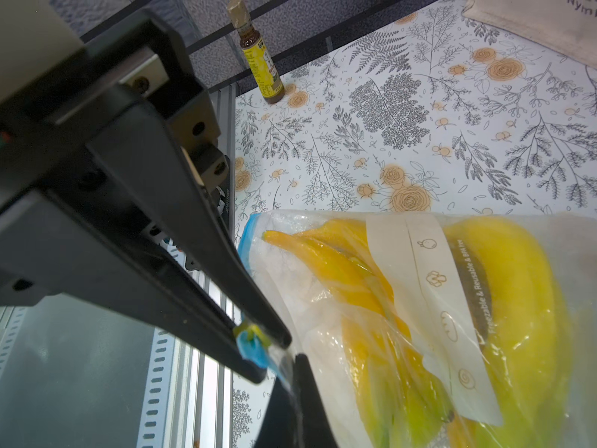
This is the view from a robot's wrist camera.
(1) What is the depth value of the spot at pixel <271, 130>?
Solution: 46.0 cm
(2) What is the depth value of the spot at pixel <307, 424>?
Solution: 6.3 cm
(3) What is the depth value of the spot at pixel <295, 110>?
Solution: 46.1 cm
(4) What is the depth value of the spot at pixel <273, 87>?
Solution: 46.6 cm
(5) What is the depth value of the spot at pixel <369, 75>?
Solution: 43.6 cm
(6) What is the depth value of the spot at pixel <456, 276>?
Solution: 18.5 cm
